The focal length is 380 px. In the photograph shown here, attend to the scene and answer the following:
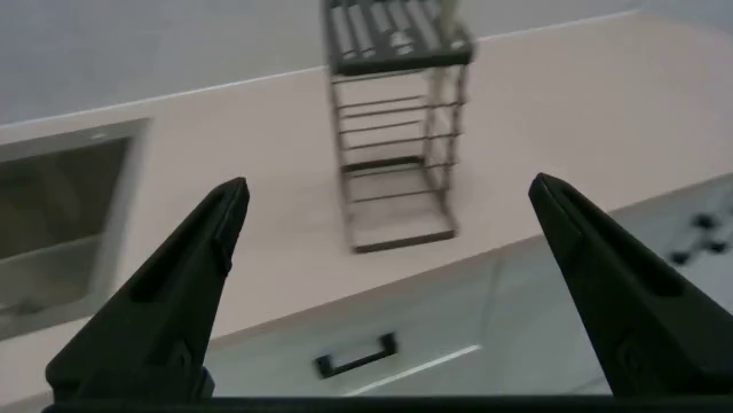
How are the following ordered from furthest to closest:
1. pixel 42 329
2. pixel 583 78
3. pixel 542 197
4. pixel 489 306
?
pixel 583 78, pixel 489 306, pixel 42 329, pixel 542 197

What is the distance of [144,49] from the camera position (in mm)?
648

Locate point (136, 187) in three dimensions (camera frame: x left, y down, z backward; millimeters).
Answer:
(295, -31, -484)

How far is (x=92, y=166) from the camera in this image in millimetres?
587

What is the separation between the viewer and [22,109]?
0.633m

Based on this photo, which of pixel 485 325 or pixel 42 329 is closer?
pixel 42 329

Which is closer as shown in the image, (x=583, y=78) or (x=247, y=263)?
(x=247, y=263)

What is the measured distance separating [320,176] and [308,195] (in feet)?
0.129

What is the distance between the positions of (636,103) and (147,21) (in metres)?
0.810

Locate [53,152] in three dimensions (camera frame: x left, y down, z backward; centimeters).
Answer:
(47.5, -9.1, -57.0)

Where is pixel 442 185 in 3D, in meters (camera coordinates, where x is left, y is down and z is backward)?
(-0.084, -0.029, -0.414)

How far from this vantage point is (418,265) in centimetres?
36.2

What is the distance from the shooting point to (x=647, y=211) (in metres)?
0.439

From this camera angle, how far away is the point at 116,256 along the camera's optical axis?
39.3cm

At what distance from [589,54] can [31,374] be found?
98.0cm

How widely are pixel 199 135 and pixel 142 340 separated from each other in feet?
1.858

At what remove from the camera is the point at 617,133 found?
1.737 feet

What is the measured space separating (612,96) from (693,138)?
144mm

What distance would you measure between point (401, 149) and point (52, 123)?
60.7cm

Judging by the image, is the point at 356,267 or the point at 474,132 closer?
the point at 356,267

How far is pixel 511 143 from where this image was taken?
1.700 feet

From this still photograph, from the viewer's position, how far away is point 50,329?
13.11 inches

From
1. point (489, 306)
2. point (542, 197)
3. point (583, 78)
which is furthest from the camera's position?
point (583, 78)
